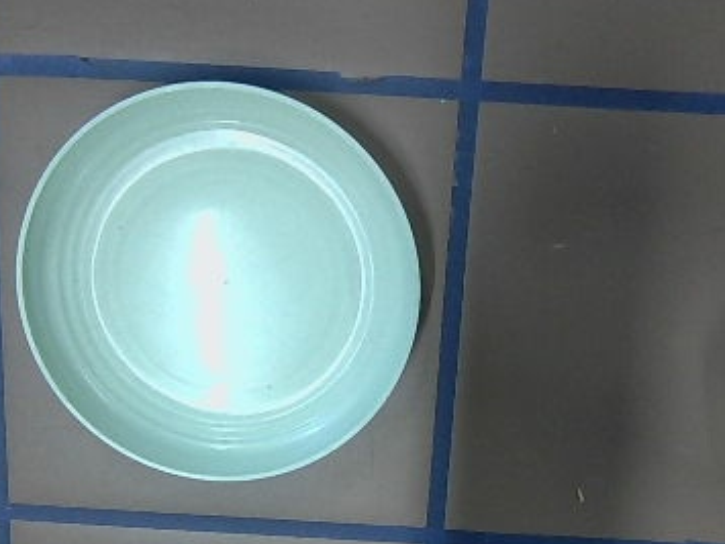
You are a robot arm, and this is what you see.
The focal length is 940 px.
Is the pale green plate near (217, 266) more than 10 cm wide, edge to edge?
Yep

I'd like the distance from the camera to the pale green plate near (217, 266). [cm]
48.6 cm

